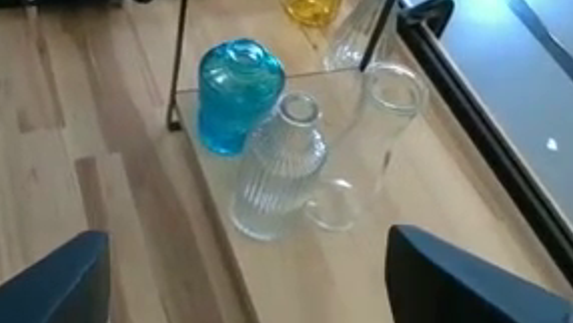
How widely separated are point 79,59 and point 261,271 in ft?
1.026

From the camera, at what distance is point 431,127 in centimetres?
71.1

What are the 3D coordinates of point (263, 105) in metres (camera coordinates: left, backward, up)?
(0.020, -0.518, 0.045)

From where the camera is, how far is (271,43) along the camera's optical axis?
0.739 metres

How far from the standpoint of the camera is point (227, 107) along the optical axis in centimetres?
51.5

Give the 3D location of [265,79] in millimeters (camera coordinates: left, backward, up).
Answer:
(18, -514, 65)

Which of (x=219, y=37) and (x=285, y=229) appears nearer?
(x=285, y=229)

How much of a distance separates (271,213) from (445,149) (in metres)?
0.264

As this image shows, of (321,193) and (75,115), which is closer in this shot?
(321,193)

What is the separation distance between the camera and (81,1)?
700 millimetres

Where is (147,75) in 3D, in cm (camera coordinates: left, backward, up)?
(14.6, -66.4, 9.0)

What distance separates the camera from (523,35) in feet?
7.702

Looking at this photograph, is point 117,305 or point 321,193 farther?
point 321,193

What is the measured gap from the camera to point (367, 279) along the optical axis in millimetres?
526

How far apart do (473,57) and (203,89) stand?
72.58 inches

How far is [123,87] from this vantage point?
647 millimetres

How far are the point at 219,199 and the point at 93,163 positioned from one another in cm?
13.3

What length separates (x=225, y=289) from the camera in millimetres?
538

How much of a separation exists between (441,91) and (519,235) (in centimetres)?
18.4

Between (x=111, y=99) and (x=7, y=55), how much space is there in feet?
0.404

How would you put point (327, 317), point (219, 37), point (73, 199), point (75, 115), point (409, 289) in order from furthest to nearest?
point (219, 37) > point (75, 115) > point (73, 199) > point (327, 317) > point (409, 289)

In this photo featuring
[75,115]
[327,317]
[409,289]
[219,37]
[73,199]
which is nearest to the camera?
[409,289]

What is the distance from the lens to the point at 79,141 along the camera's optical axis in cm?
59.2
